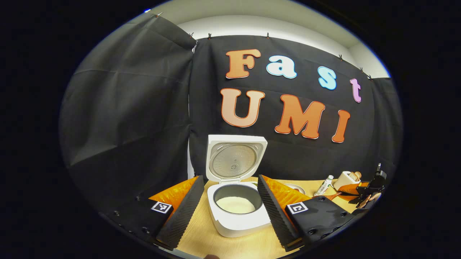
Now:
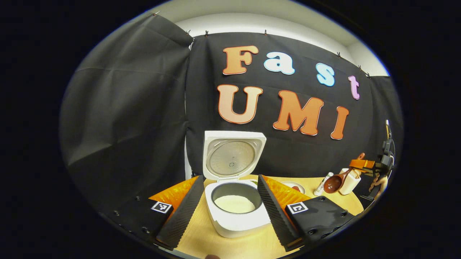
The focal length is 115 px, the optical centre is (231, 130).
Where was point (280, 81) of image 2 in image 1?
[282, 84]
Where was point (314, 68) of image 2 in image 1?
[316, 71]
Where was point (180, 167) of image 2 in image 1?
[183, 169]
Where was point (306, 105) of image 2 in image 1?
[307, 109]
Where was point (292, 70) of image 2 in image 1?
[294, 74]
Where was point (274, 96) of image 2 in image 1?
[276, 100]
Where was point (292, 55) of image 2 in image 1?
[295, 58]
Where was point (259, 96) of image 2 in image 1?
[261, 100]
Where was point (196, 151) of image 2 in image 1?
[198, 153]
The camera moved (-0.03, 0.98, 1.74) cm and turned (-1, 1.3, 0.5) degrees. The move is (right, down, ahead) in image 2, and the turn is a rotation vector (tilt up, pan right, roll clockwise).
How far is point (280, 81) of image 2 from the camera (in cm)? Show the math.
Same point in image 1: (282, 84)
Lens distortion: too large to triangulate
Estimated depth ~ 62.7 cm
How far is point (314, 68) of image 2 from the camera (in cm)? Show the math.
Same point in image 1: (316, 71)
Lens distortion: too large to triangulate
Estimated depth ~ 53.5 cm
